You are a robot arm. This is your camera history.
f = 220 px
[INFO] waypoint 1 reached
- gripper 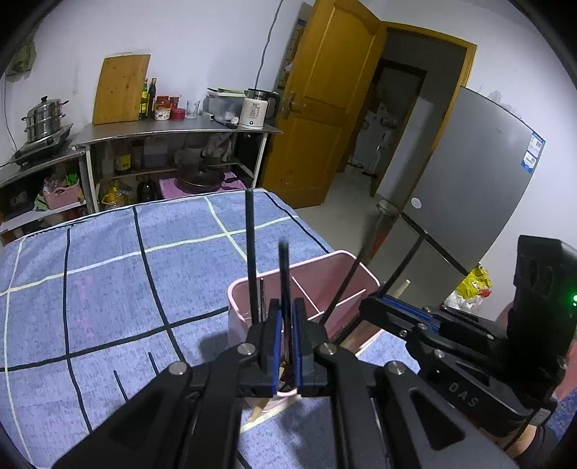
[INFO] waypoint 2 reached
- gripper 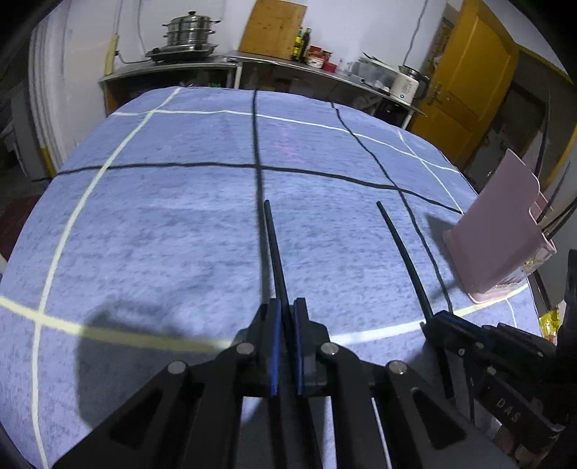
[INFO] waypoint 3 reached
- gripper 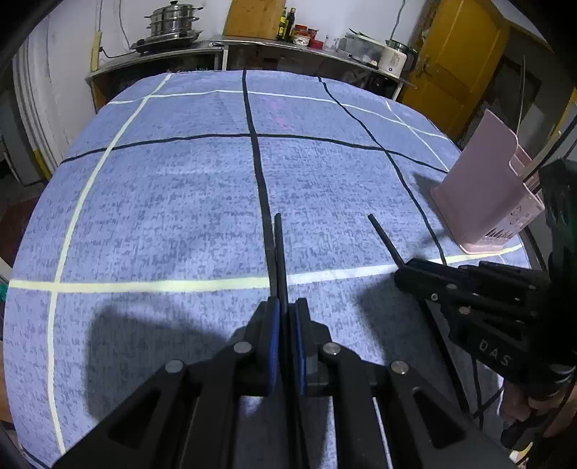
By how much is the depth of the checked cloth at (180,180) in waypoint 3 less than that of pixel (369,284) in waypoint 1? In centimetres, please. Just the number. 6.9
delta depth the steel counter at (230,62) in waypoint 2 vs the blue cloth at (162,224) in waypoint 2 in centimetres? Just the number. 59.3
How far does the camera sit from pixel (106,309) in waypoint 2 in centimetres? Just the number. 9.5
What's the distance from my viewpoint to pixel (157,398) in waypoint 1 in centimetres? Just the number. 5.0
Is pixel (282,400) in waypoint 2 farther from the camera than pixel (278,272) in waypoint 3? nope
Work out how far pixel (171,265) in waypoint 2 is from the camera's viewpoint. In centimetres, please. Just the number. 12.5
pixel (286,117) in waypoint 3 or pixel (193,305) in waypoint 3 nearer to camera pixel (193,305) in waypoint 3
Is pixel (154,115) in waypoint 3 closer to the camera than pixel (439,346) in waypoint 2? nope
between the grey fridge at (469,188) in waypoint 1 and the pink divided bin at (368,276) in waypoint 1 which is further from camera grey fridge
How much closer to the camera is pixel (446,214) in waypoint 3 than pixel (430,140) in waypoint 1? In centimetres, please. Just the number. 179.6
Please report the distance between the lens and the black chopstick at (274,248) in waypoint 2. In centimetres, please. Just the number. 15.0
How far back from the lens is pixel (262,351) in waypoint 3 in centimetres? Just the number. 7.8
